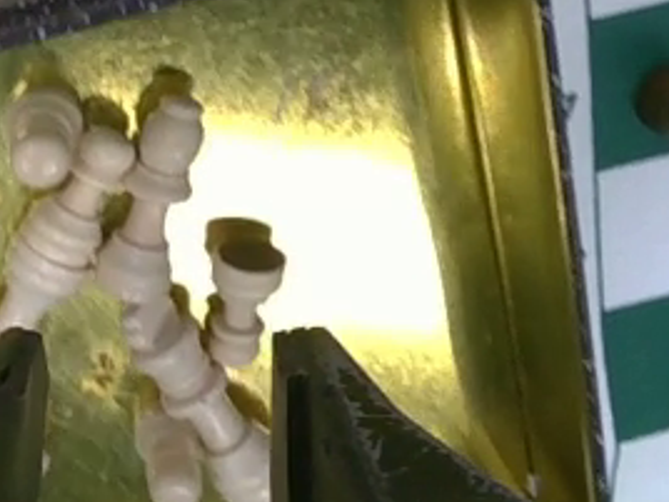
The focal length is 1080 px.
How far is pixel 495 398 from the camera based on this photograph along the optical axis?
271mm

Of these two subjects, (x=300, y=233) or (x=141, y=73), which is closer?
(x=141, y=73)

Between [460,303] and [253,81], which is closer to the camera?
[253,81]

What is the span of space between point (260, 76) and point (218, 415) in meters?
0.07

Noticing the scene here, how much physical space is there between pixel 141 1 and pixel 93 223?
0.214ft

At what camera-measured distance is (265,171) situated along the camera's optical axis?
231mm

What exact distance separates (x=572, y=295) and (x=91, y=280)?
10.0 centimetres

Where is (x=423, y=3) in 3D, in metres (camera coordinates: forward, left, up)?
(0.223, -0.018, 0.052)

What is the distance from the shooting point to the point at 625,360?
0.910 feet

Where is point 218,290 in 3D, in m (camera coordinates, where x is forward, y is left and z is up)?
(0.229, 0.025, -0.008)

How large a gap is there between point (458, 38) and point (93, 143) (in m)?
0.08

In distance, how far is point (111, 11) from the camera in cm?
16.0

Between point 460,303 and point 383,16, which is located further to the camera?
point 460,303

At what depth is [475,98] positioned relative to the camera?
23.3 centimetres

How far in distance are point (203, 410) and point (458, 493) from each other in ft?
0.49

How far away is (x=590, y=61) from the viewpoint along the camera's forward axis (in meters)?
0.24

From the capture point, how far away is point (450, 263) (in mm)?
252

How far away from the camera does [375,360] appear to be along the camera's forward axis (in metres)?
0.26

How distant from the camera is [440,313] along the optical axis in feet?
0.84

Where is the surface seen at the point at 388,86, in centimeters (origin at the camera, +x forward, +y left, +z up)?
(22.9, -1.1, 3.5)
